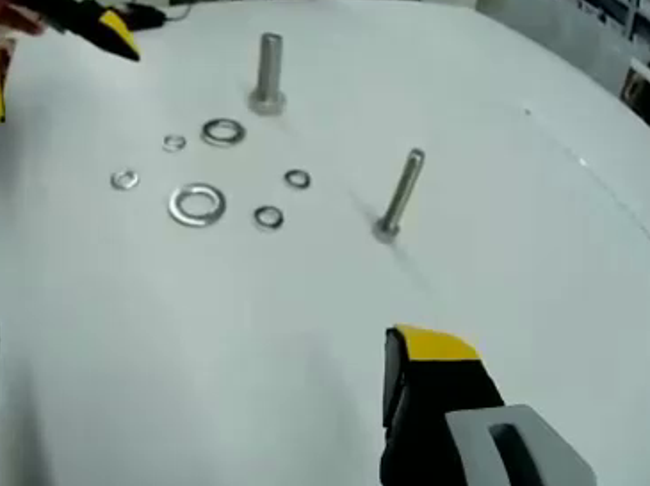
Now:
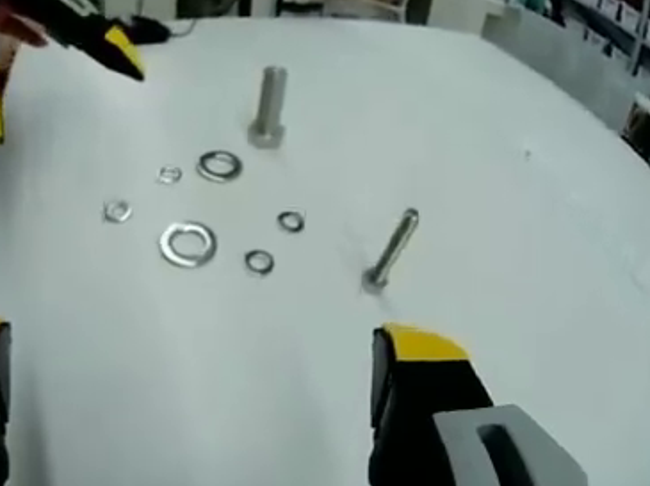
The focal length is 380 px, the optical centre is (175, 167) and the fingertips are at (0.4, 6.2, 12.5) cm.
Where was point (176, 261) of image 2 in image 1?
[185, 221]
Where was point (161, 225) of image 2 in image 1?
[168, 188]
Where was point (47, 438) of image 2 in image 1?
[45, 433]
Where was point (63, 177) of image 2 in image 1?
[67, 153]
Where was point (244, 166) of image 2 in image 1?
[247, 131]
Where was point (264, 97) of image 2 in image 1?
[263, 66]
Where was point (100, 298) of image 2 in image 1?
[110, 262]
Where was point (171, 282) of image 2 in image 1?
[182, 241]
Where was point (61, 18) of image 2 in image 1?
[57, 6]
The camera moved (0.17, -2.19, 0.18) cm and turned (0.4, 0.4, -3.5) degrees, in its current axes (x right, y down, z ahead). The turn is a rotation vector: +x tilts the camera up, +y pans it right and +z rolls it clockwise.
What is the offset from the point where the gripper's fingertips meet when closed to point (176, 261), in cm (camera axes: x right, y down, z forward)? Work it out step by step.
In image 1: (185, 221)
Lens distortion: small
Without the rotation = (185, 221) rotated by (-0.4, -0.4, 3.5) degrees = (179, 224)
Disparity in y = 224 - 261 = -37 px
Pixels from centre = 224 - 167 = 57 px
Depth = (focal length · move down - pixels from centre · move ahead) / disparity = (380 · (-2.19) - 57 · 0.18) / (-37) = (-832.2 - 10.26) / (-37) = -842.46 / (-37) = 22.8 cm
Right of the camera ≈ 0.0 cm
Down from the camera ≈ 5.8 cm
Offset = (right, down, depth) - fingertips = (0.0, 5.8, 22.8) - (0.4, 6.2, 12.5) = (-0.4, -0.4, 10.3) cm
Would closing now pinch that exact spot? no
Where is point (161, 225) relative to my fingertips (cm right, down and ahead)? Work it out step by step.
In image 1: (168, 188)
Lens distortion: small
Without the rotation = (168, 188) rotated by (-0.4, -0.4, 3.5) degrees = (164, 190)
Disparity in y = 190 - 225 = -35 px
Pixels from centre = 190 - 167 = 23 px
Depth = (focal length · move down - pixels from centre · move ahead) / disparity = (380 · (-2.19) - 23 · 0.18) / (-35) = (-832.2 - 4.14) / (-35) = -836.34 / (-35) = 23.9 cm
Right of the camera = (x - centre x) · depth / focal length = (161 - 175) · 23.9 / 380 = -0.9 cm
Down from the camera = (y - centre y) · depth / focal length = (225 - 167) · 23.9 / 380 = 3.6 cm
Offset = (right, down, depth) - fingertips = (-0.9, 3.6, 23.9) - (0.4, 6.2, 12.5) = (-1.3, -2.6, 11.4) cm
Would closing now pinch that exact spot? no
